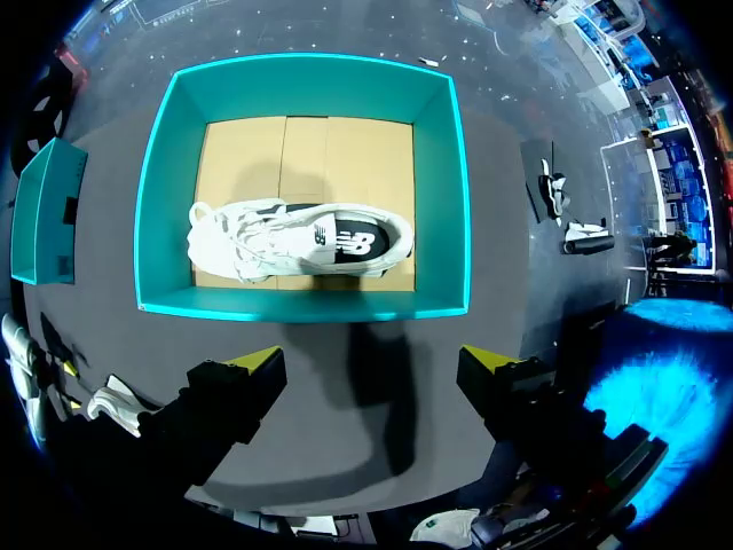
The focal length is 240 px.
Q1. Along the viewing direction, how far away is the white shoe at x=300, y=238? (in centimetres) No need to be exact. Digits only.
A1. 25

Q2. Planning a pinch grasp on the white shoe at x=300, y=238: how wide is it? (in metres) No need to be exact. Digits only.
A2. 0.07

